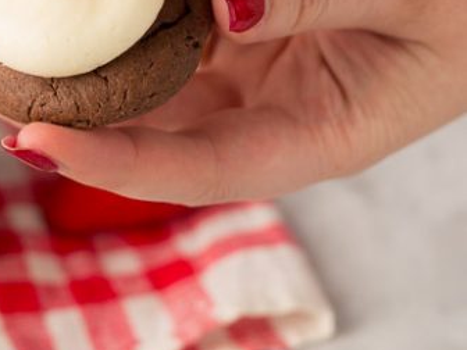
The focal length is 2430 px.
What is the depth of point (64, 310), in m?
0.741
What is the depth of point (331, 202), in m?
0.795
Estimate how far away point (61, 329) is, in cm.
73.2
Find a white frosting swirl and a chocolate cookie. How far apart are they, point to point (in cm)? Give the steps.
White frosting swirl: pixel (66, 11), depth: about 56.3 cm
Chocolate cookie: pixel (127, 68), depth: about 57.5 cm
Gap across the image: about 2.0 cm
Depth gap = 57.5 - 56.3 = 1.2 cm
Straight-line distance = sqrt(gap across the image^2 + depth gap^2) = sqrt(2.0^2 + 1.2^2) = 2.3 cm
